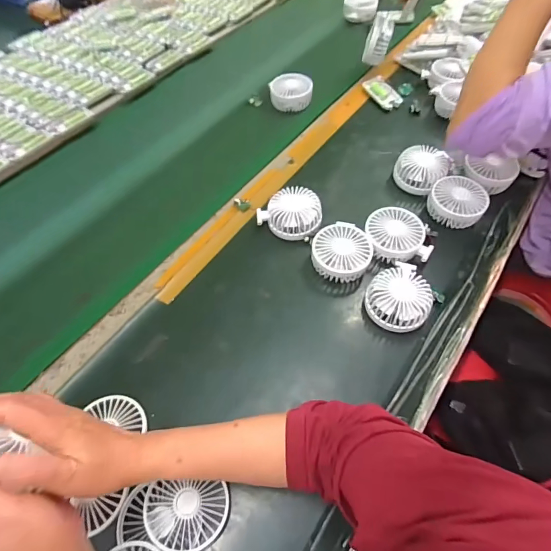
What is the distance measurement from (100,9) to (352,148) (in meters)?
0.922

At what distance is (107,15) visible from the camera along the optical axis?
3.468 ft

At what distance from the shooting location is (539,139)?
1.655 feet

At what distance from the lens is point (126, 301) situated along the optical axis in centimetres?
55.6

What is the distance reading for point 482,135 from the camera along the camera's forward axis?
0.520 meters

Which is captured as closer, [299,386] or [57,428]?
[57,428]

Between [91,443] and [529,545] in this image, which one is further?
[91,443]

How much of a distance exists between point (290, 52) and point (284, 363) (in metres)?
0.864

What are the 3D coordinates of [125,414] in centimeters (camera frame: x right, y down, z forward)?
(-18.2, 17.0, 45.4)

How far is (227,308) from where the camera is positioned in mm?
561

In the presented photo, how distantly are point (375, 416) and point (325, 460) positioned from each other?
0.212 feet

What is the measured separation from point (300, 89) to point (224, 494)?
29.58 inches

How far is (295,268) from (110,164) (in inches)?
16.63

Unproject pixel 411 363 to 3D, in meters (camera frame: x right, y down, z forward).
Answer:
(0.182, 0.118, 0.500)

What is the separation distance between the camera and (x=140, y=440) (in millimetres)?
340

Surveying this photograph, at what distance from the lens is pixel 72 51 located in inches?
37.26

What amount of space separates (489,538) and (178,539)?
0.319m

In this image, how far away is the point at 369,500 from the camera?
0.930 feet

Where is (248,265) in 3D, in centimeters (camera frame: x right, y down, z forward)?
(-4.2, -1.7, 59.1)

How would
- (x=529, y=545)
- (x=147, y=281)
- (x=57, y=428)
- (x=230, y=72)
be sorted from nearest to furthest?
1. (x=529, y=545)
2. (x=57, y=428)
3. (x=147, y=281)
4. (x=230, y=72)

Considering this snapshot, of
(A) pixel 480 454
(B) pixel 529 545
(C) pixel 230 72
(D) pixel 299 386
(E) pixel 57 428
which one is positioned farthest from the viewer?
(C) pixel 230 72

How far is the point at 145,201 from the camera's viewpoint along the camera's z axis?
2.191ft

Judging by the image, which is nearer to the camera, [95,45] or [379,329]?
[379,329]
